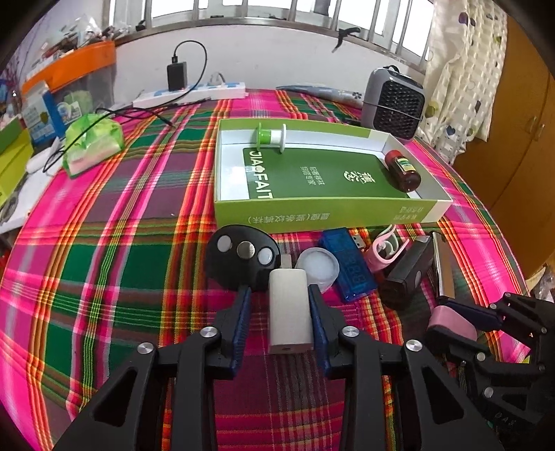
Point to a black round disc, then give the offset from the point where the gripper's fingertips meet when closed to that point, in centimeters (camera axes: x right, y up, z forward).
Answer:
(243, 257), offset (-1.9, 2.3, -1.1)

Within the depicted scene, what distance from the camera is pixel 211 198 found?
176mm

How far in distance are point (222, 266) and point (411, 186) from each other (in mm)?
222

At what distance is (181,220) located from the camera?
0.519 ft

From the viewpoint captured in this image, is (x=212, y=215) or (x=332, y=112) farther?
(x=332, y=112)

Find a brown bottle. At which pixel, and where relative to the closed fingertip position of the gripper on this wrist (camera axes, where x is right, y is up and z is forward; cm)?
(402, 170), offset (14.4, 11.0, 7.5)

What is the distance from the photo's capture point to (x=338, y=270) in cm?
12.7

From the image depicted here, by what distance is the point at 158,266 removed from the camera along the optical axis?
13.1 cm

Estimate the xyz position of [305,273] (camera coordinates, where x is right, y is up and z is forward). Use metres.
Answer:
(0.015, -0.019, 0.107)

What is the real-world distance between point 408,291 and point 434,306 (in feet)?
0.17

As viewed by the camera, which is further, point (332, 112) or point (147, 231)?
point (332, 112)

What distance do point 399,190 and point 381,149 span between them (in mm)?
94

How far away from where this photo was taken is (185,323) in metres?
0.11

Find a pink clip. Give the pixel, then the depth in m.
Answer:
(385, 248), 0.153 m

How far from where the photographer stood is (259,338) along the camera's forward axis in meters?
0.11

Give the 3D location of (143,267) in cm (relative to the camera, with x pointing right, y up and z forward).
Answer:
(-9.4, -2.3, 12.9)

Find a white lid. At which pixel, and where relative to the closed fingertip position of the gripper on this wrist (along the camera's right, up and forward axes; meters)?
(319, 267), offset (0.026, 0.015, -0.003)

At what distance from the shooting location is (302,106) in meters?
0.38

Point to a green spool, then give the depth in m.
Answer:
(272,137), 0.214 m

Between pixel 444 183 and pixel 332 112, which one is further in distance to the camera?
pixel 332 112

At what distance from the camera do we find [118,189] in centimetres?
17.5

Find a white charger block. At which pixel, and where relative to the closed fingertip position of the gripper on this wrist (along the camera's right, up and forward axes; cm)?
(290, 312), offset (0.6, 0.0, -3.8)

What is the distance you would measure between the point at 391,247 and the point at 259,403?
0.457 feet
